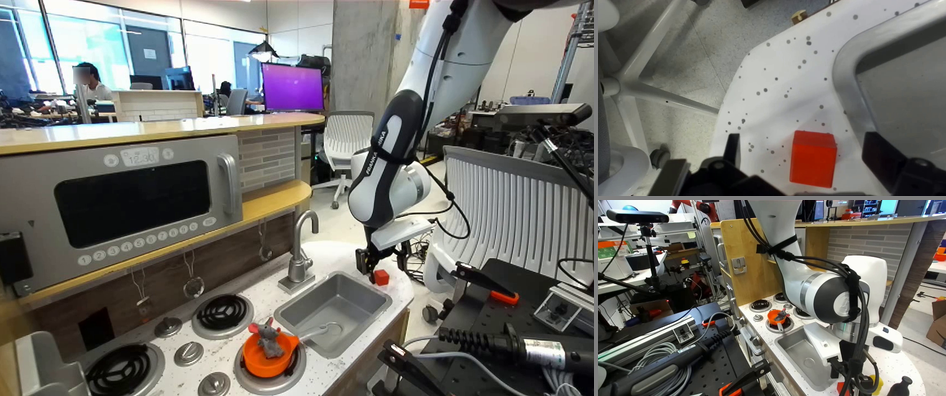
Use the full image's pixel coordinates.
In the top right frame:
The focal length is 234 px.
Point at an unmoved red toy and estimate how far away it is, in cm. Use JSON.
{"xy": [813, 164], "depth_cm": 15.1}
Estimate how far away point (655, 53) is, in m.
0.79
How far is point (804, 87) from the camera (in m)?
0.17
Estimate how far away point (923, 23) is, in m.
0.14
